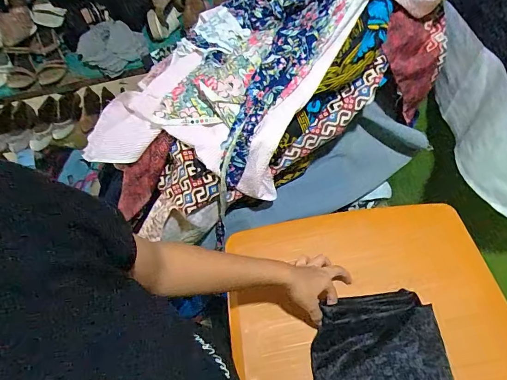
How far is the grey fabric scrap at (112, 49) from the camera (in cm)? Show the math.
Opposite edges: (83, 62), (129, 27)
Real size ~ 18.8 cm
Size in the image = sqrt((129 - 83)**2 + (62 - 27)**2) = 58 px
Focal length ~ 350 px
Depth = focal length * real size / size in the image = 350 * 18.8 / 58 = 113.4 cm
